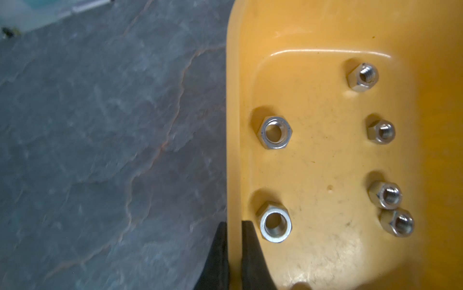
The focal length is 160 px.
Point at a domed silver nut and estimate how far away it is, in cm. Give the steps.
Position in the image: (274, 220)
Edge pixels: (259, 226), (289, 217)
Apparent span = sqrt((289 - 259)^2 + (226 - 217)^2) = 31 px
True span: about 2.3 cm
Distance from the camera = focal length * true span / apparent span = 160 * 2.3 / 31 = 11.9 cm
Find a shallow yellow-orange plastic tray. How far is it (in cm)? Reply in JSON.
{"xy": [296, 43], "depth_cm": 13.3}
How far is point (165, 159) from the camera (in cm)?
13.6
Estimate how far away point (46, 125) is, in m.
0.138
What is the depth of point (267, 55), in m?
0.134
